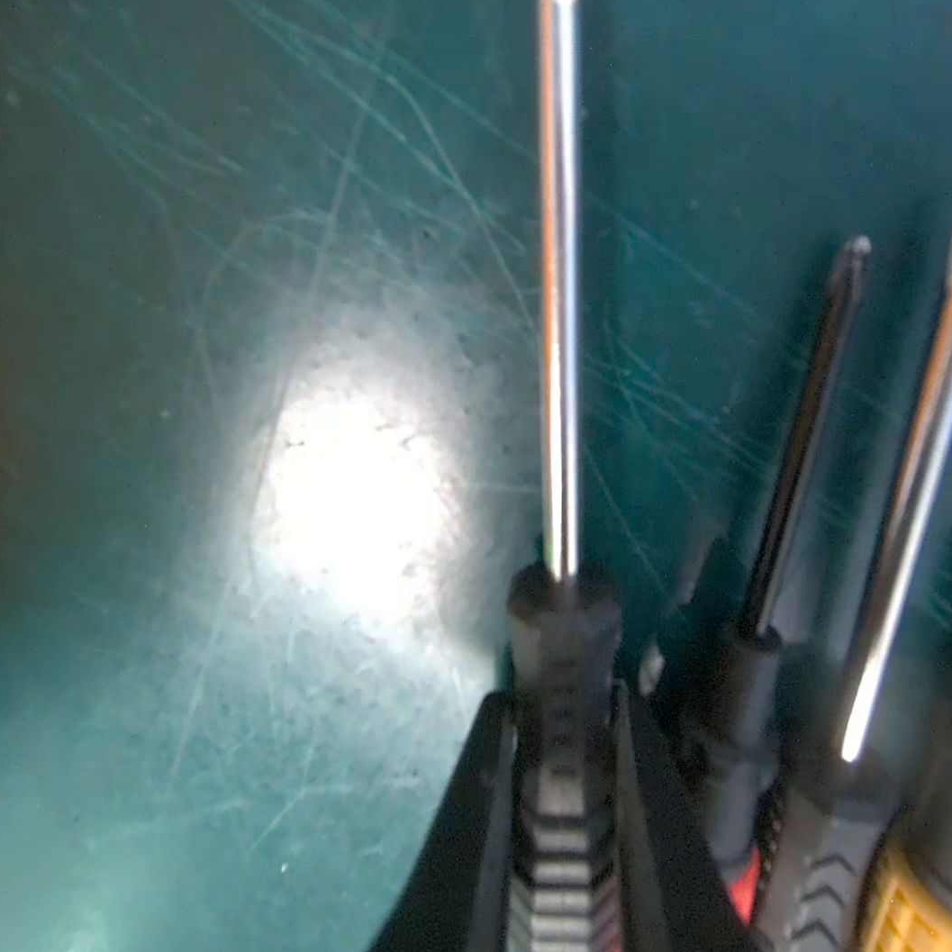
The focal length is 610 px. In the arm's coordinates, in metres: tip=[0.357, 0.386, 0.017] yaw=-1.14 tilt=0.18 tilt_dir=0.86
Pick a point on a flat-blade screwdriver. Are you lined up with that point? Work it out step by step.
Flat-blade screwdriver: at (556, 258)
Where the gripper would land: (540, 754)
Gap right in the image ≈ 0.001 m
Gap up in the image ≈ 0.072 m
Image right, in the arm's axes = (cos(yaw), sin(yaw)) = (cos(-1.14), sin(-1.14)) = (0.418, -0.909)
Image up, in the arm's axes = (-sin(yaw), cos(yaw)) = (0.909, 0.418)
Move = gap right × image right + gap up × image up = 0.001 × (0.418, -0.909) + 0.072 × (0.909, 0.418) = (0.066, 0.029) m
Goal = tip + move = (0.357, 0.386) + (0.066, 0.029) = (0.423, 0.415) m
Length of the move = √(0.066² + 0.029²) = 0.072 m
Lined up (within 0.02 m)? 0.072 ≥ 0.02, so no
